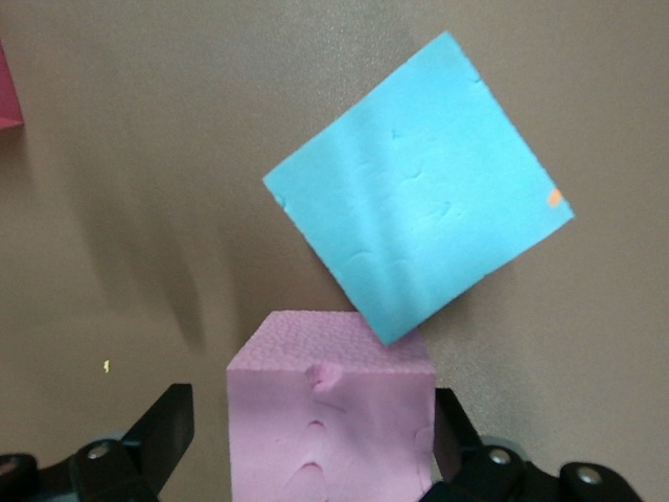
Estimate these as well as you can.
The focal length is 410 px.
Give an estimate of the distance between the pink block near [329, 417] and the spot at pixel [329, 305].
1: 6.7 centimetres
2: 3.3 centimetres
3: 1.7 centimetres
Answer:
1
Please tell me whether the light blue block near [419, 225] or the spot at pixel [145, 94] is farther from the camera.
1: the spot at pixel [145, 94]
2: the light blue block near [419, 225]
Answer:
1
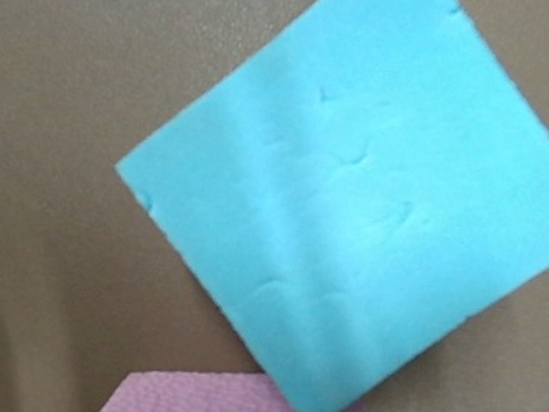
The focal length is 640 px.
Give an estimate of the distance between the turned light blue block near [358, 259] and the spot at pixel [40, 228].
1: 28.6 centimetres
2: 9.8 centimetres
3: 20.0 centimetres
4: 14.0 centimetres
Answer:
2
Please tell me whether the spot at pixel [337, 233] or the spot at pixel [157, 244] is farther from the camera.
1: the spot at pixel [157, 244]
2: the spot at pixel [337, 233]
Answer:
1
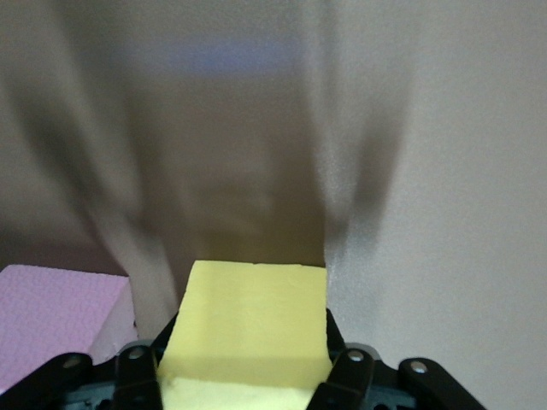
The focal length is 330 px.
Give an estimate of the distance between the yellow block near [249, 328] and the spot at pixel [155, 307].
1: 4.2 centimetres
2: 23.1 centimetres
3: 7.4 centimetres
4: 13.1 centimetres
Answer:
3
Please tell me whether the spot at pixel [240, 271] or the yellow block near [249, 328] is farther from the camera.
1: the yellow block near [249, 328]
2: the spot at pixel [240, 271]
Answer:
2
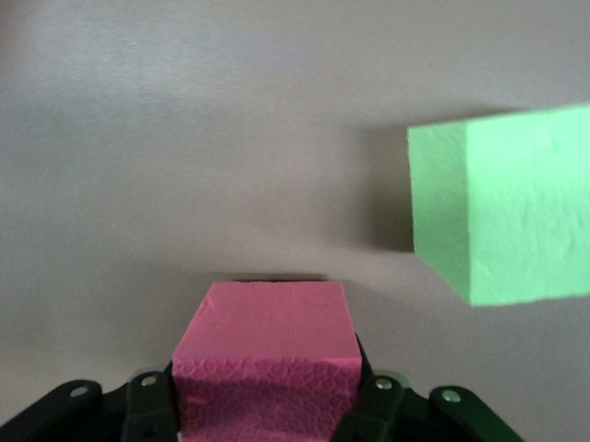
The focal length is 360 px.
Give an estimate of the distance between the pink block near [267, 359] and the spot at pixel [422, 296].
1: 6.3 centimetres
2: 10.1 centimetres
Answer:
2
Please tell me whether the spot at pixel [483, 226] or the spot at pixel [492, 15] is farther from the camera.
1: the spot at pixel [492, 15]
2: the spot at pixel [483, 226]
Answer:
1
